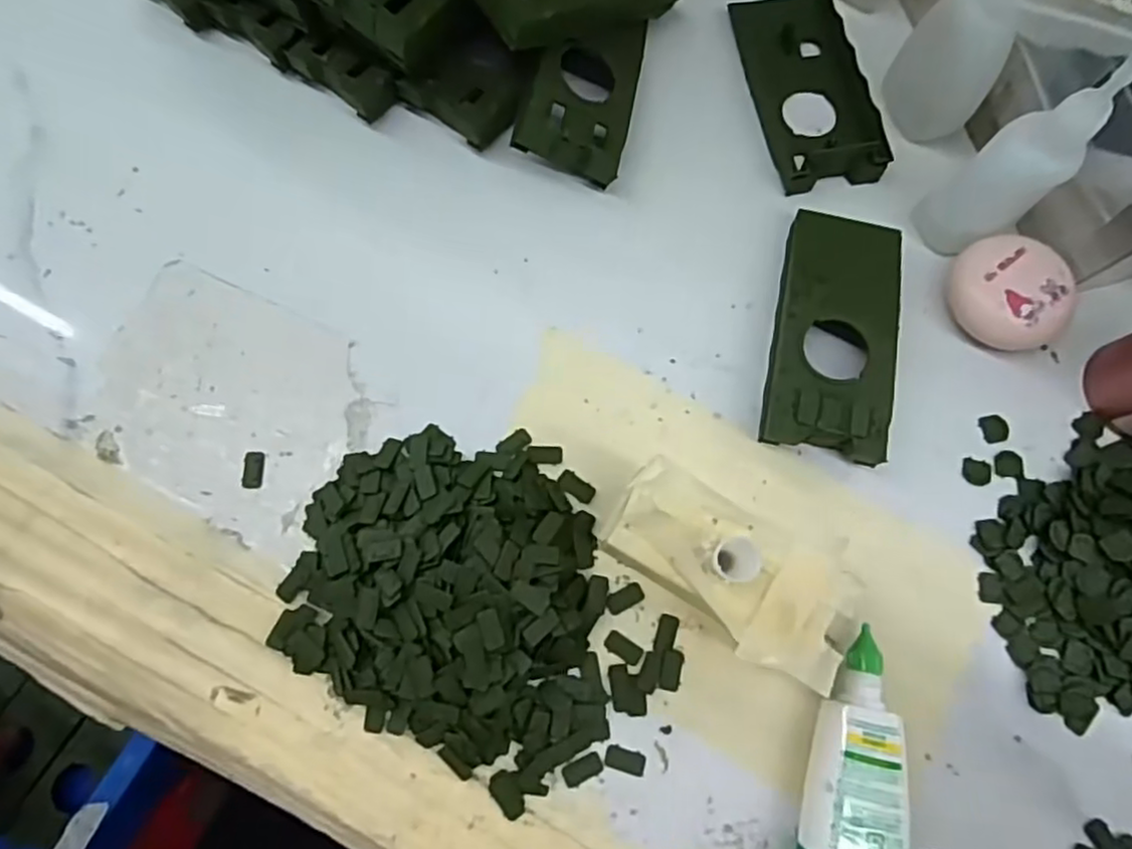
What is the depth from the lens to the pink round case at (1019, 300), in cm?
28.5
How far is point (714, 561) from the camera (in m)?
0.225
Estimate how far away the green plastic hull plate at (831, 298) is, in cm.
28.2
